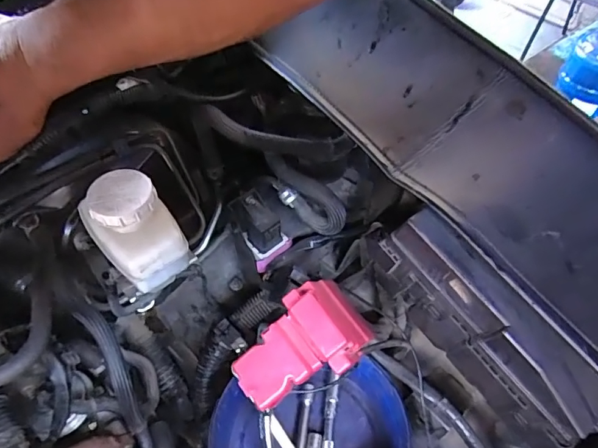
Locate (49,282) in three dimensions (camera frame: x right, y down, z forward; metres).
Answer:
(-0.210, 0.049, 0.384)

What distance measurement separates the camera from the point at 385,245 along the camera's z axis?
1.410 feet

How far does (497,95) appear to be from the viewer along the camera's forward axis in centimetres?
42.8

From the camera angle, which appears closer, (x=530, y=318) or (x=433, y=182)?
(x=530, y=318)

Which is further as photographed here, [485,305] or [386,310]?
[386,310]

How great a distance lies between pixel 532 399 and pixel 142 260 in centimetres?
34.0

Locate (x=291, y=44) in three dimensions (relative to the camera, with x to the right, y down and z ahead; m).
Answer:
(-0.008, -0.186, 0.473)

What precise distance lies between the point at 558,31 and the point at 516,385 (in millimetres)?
2585

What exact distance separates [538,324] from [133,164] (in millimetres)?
416

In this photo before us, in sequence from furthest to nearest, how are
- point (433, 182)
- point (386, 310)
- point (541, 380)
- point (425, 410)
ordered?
point (386, 310) → point (425, 410) → point (433, 182) → point (541, 380)

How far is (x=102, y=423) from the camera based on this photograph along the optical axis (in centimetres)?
54.4

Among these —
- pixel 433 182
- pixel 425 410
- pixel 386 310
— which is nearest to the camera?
pixel 433 182

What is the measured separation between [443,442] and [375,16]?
1.521ft

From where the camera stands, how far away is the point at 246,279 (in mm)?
662

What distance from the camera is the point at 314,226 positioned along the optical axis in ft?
1.88

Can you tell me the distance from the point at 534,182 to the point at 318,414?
0.34 metres

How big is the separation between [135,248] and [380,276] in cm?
24.1

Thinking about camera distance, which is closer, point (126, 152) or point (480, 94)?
point (480, 94)

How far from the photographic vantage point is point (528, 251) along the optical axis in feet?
1.22

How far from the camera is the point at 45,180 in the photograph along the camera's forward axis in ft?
1.45

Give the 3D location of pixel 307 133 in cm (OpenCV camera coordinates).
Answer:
(1.0, -10.3, 51.4)

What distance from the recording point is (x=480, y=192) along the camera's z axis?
1.300ft

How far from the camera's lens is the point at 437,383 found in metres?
0.50
